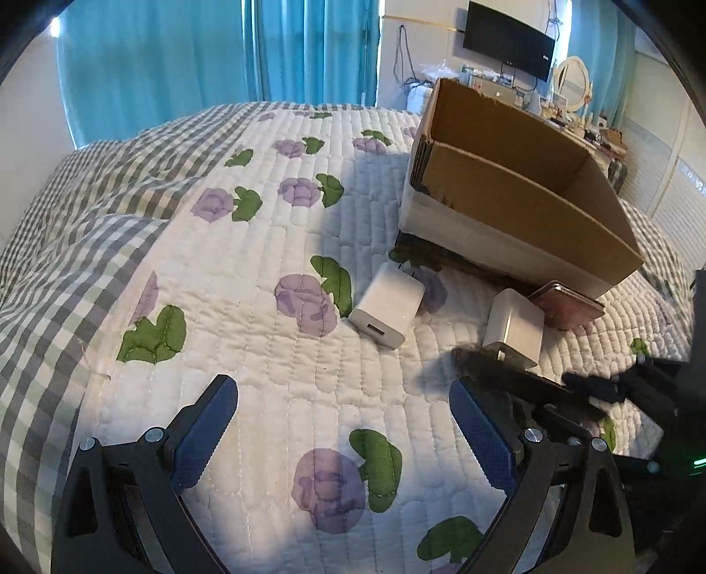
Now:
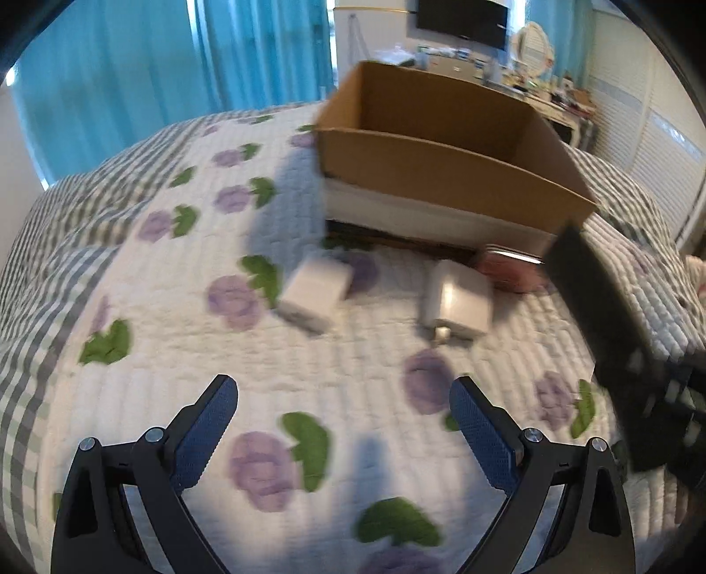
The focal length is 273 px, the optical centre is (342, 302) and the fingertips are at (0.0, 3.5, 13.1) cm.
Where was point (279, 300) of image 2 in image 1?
[355, 308]
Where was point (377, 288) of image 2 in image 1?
[444, 309]
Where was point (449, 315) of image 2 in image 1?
[509, 342]
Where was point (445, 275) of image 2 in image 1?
[509, 304]
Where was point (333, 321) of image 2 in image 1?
[405, 338]
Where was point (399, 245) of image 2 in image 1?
[465, 270]
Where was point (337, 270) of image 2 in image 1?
[412, 285]
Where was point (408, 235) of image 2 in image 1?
[479, 261]
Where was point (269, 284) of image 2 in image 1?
[340, 290]
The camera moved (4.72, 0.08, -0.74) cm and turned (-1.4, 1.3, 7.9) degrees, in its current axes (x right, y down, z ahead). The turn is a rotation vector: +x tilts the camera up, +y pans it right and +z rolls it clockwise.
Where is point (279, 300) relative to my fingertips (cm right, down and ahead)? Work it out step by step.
In image 1: (355, 308)
Lens distortion: small
Without the rotation = (355, 308) rotated by (1.4, -1.3, -7.9) degrees = (349, 300)
Shift in x = 349 − 279 = 70 px
Pixels from centre = 349 − 342 = 7 px
Depth = (focal length × move right − pixels from centre × move ahead) / shift = (273 × 4.72 − 7 × (-0.74)) / 70 = (1288.56 − (-5.18)) / 70 = 1293.74 / 70 = 18.5 cm
Right of the camera = (x − centre x) × depth / focal length = (279 − 342) × 18.5 / 273 = -4.3 cm
Down from the camera = (y − centre y) × depth / focal length = (300 − 302) × 18.5 / 273 = -0.1 cm
Offset = (right, down, depth) − fingertips = (-4.3, -0.1, 18.5) − (0.0, 3.5, 13.1) = (-4.3, -3.6, 5.4) cm
Is that point where the fingertips would close? no
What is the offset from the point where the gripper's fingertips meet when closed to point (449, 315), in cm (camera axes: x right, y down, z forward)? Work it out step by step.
In image 1: (509, 342)
Lens distortion: too large to triangulate
Depth ≈ 18.0 cm
Right of the camera ≈ 7.5 cm
Down from the camera ≈ 0.9 cm
Offset = (right, down, depth) − fingertips = (7.5, 0.9, 18.0) − (0.0, 3.5, 13.1) = (7.5, -2.6, 4.9) cm
Is that point where the fingertips would close? no
